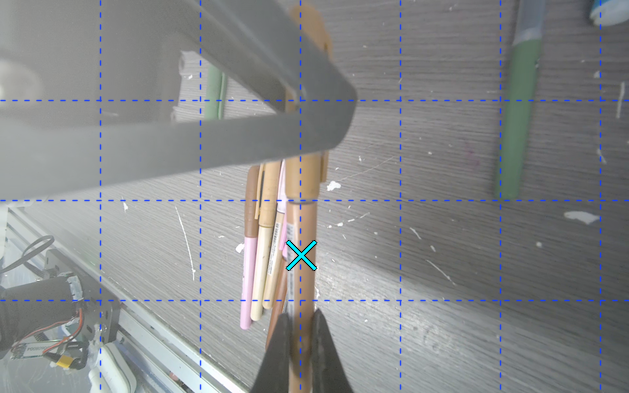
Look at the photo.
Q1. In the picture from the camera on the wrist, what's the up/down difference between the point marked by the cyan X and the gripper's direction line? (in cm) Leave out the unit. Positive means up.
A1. +3.4

